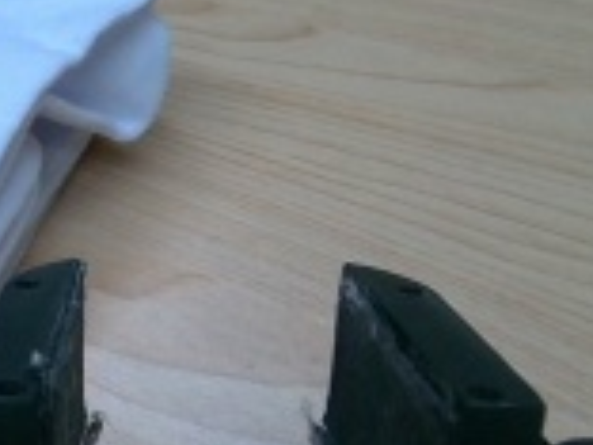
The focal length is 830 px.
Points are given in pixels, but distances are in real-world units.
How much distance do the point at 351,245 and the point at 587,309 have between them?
5.0cm

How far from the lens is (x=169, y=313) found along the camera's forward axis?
180 millimetres

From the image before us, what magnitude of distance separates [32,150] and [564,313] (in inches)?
4.63

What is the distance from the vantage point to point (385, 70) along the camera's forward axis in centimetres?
23.8

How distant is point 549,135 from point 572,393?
75mm

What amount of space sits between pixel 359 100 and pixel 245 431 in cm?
10.4

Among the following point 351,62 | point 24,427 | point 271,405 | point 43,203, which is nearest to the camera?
point 24,427

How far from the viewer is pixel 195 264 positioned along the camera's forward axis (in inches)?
7.49

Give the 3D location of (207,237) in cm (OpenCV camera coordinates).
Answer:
(-2.2, 0.4, 19.6)

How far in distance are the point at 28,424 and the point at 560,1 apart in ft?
0.748

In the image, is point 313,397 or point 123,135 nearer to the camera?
point 313,397

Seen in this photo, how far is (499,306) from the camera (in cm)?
18.3

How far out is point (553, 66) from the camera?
0.239m

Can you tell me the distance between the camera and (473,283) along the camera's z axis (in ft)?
0.614

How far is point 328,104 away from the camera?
0.751ft

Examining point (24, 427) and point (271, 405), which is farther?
point (271, 405)

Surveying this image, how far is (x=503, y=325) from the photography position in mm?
180

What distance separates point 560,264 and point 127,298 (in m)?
0.094

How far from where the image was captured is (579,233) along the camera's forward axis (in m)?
0.198

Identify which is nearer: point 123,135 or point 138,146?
point 123,135

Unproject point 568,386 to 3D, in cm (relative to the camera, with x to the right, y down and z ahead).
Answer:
(5.2, 3.2, 17.0)

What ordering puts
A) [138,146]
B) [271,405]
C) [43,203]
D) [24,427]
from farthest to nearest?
1. [138,146]
2. [43,203]
3. [271,405]
4. [24,427]

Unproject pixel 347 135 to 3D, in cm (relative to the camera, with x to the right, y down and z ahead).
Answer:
(1.2, -2.2, 22.1)
